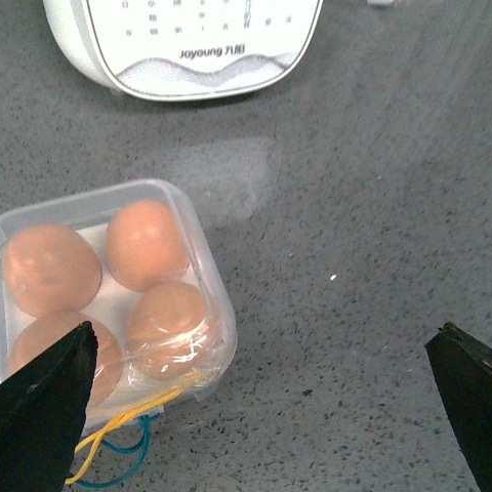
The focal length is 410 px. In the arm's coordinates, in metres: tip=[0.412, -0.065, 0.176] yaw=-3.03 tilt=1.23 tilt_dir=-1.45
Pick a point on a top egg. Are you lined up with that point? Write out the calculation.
Top egg: at (146, 248)
Where the gripper would land if lowered straight down: (243, 459)
Offset right in the image ≈ -0.045 m
Offset up in the image ≈ 0.069 m
Image right, in the arm's axes = (cos(yaw), sin(yaw)) = (cos(-3.03), sin(-3.03)) = (-0.994, -0.111)
Image up, in the arm's axes = (-sin(yaw), cos(yaw)) = (0.111, -0.994)
Move = offset right × image right + offset up × image up = -0.045 × (-0.994, -0.111) + 0.069 × (0.111, -0.994) = (0.052, -0.064) m
New position = tip + move = (0.412, -0.065) + (0.052, -0.064) = (0.464, -0.129) m
Length of the move = √(0.052² + (-0.064)²) = 0.082 m
Lined up (within 0.02 m)? 0.082 ≥ 0.02, so no
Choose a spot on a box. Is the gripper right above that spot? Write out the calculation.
Box: at (84, 207)
Where the gripper would land if lowered straight down: (243, 459)
Offset right in the image ≈ -0.076 m
Offset up in the image ≈ 0.089 m
Image right, in the arm's axes = (cos(yaw), sin(yaw)) = (cos(-3.03), sin(-3.03)) = (-0.994, -0.111)
Image up, in the arm's axes = (-sin(yaw), cos(yaw)) = (0.111, -0.994)
Move = offset right × image right + offset up × image up = -0.076 × (-0.994, -0.111) + 0.089 × (0.111, -0.994) = (0.085, -0.080) m
New position = tip + move = (0.412, -0.065) + (0.085, -0.080) = (0.497, -0.145) m
Length of the move = √(0.085² + (-0.080)²) = 0.117 m
Lined up (within 0.02 m)? 0.117 ≥ 0.02, so no
